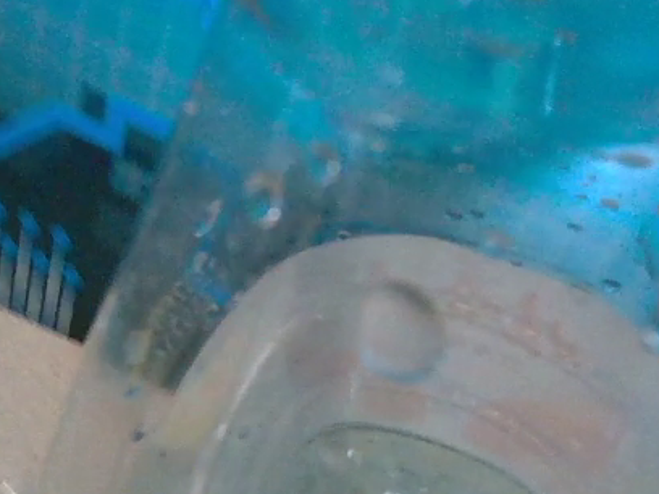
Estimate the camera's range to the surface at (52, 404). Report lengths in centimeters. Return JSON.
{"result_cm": 65.8}

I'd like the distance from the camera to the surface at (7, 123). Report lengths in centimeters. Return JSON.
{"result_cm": 64.2}

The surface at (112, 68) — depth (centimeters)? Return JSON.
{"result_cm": 58.6}

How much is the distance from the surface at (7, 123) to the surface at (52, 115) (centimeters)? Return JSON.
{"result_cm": 5.2}

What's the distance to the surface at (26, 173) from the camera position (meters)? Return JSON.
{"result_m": 0.660}

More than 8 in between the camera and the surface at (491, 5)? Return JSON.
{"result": true}

